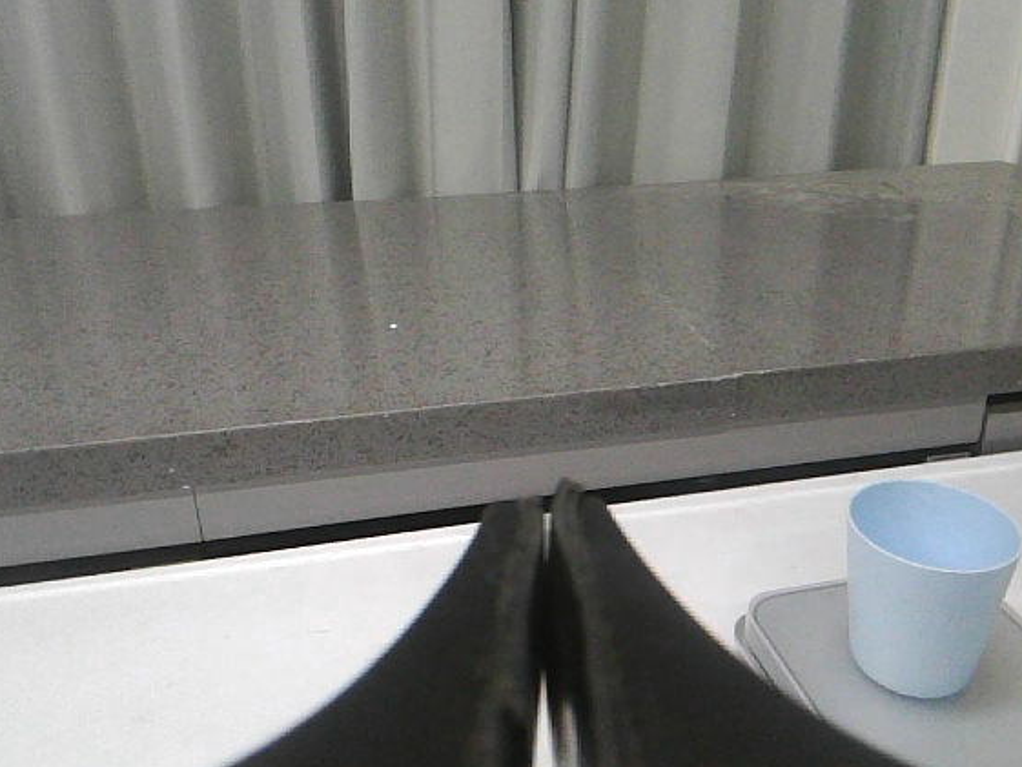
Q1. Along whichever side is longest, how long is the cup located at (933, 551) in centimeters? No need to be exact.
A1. 10 cm

